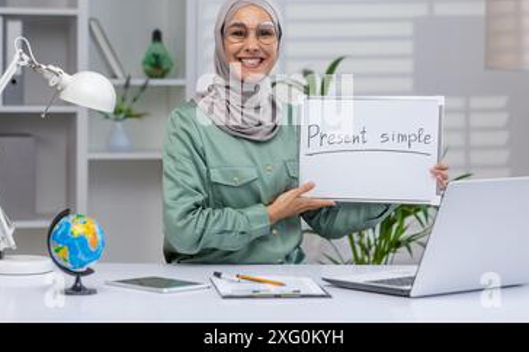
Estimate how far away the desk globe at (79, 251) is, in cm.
206.1
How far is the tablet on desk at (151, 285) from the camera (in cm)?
213.3
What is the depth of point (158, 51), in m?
4.11
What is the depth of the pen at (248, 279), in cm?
220.5
